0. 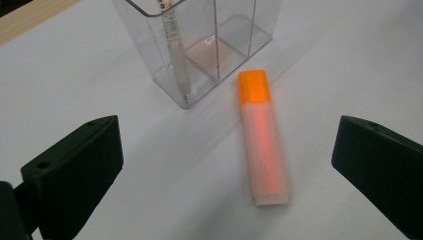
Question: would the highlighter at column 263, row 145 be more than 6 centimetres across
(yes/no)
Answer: No.

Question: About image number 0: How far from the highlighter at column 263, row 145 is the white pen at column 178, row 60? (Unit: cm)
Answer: 8.9

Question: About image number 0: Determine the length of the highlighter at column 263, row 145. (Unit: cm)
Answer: 11.3

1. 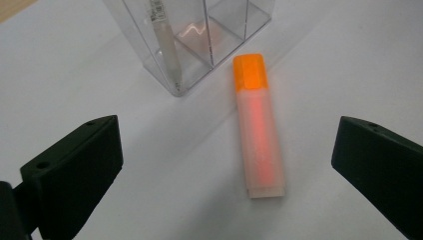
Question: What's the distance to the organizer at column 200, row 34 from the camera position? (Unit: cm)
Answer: 15.2

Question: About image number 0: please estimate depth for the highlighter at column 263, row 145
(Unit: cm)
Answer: 16.6

